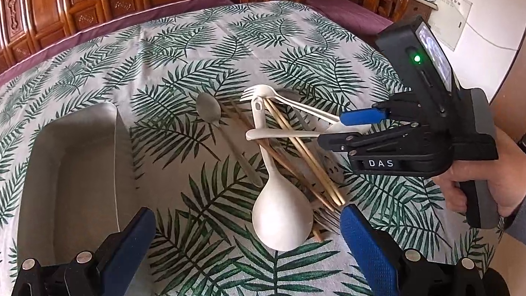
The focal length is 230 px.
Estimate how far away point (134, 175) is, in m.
0.225
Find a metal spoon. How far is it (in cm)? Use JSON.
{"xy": [208, 107], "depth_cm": 28.1}
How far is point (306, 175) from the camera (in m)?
0.232
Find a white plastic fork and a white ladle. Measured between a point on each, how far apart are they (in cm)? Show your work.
White plastic fork: at (258, 90), depth ≈ 28.9 cm
White ladle: at (282, 213), depth ≈ 18.0 cm
Gap across the image ≈ 12.5 cm
Depth gap = 28.9 - 18.0 = 10.9 cm
Distance = sqrt(gap across the image^2 + depth gap^2) = sqrt(12.5^2 + 10.9^2) = 16.6 cm
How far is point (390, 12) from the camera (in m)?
0.968
